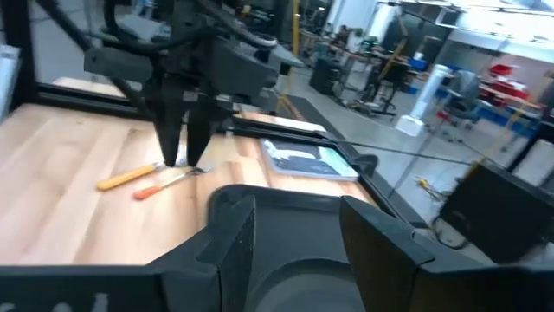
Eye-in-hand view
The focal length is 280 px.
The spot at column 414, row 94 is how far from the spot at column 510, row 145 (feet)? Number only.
5.6
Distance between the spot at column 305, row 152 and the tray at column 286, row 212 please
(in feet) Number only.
0.9
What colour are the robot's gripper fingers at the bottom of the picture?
Black or dark grey
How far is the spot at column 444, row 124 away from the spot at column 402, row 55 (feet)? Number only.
5.1
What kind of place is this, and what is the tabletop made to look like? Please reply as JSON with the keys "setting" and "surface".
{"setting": "a workshop or lab-like room", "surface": "light wood"}
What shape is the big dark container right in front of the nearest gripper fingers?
It looks like a rectangle with rounded corners.
